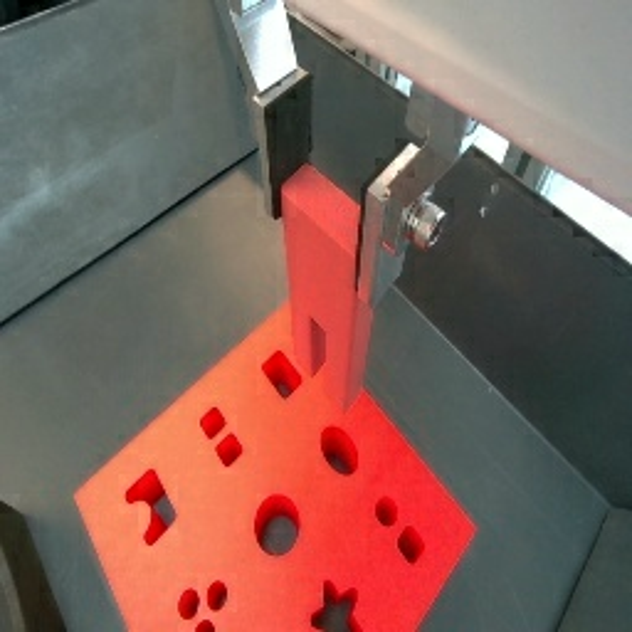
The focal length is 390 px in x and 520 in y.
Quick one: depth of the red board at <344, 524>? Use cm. About 30.3 cm.
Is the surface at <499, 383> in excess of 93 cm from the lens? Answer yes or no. no
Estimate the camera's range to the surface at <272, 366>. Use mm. It's 376 mm away.
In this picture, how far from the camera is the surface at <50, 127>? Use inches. 17.3 in, roughly.
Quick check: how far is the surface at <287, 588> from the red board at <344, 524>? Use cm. Best guess: 5.6 cm.
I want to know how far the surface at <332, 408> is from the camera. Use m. I'd say 0.346 m.
